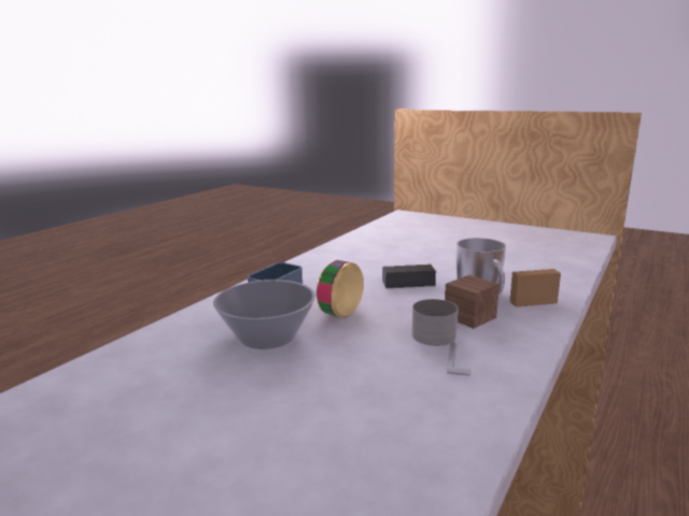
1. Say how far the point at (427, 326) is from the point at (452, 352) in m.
0.05
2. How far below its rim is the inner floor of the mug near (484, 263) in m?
0.08
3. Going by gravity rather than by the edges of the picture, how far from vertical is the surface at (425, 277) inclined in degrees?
0
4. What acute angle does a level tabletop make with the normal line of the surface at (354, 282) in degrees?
0
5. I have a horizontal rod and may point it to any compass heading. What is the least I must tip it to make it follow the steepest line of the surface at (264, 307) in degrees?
61
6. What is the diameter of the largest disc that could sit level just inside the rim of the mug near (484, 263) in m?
0.07
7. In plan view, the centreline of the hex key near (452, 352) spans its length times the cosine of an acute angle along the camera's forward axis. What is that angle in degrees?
14
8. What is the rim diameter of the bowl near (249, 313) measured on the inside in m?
0.13
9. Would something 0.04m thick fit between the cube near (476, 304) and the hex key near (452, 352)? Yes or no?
Yes.
